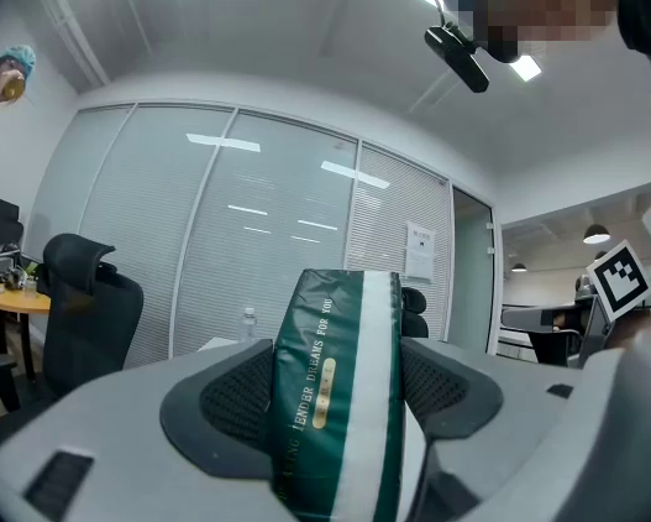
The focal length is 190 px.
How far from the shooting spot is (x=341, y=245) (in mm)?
1332

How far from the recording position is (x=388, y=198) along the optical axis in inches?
57.89

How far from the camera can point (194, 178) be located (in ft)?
3.66

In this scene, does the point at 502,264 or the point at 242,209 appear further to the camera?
the point at 502,264

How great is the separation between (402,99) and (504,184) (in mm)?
1847

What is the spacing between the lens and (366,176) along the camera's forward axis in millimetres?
1439

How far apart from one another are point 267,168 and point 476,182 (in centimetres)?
241.6

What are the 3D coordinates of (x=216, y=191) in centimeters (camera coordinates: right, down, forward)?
(-76.1, -47.8, 115.4)

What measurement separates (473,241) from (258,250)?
8.100ft

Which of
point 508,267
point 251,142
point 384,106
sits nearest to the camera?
point 251,142

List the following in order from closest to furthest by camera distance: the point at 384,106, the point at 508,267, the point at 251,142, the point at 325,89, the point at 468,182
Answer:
the point at 251,142, the point at 325,89, the point at 384,106, the point at 468,182, the point at 508,267

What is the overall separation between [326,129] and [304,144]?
0.26 m

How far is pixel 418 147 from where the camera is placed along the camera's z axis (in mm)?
1637

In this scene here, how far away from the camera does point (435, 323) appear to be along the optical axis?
148.2 centimetres

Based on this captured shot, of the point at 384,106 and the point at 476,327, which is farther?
the point at 476,327

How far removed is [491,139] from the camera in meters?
1.90

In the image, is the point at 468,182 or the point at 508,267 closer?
the point at 468,182

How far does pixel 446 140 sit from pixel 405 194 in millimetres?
1187

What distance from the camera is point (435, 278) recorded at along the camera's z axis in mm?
1519

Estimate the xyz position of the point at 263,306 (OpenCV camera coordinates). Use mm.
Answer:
(-400, 294, 1173)

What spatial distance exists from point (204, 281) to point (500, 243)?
3.14 meters

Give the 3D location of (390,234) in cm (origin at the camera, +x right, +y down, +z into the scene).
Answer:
(52.9, -21.3, 144.2)

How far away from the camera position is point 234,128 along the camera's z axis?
1.21 meters
